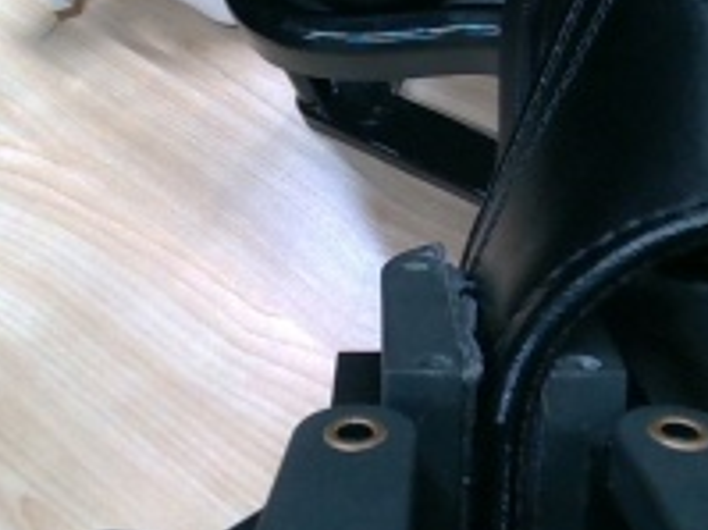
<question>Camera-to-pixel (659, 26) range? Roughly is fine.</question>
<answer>3 in from the camera.</answer>
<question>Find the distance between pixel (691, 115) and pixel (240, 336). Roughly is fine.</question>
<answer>It's about 11 in.</answer>
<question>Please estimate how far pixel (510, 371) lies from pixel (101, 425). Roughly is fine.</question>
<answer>roughly 12 in</answer>
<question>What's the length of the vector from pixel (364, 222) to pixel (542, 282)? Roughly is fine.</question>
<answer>I get 11 in.</answer>
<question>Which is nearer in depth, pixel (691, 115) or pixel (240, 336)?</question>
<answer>Looks like pixel (691, 115).</answer>
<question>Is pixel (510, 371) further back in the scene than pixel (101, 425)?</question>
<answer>Nope.</answer>
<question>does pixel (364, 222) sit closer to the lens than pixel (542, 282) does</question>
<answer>Nope.</answer>
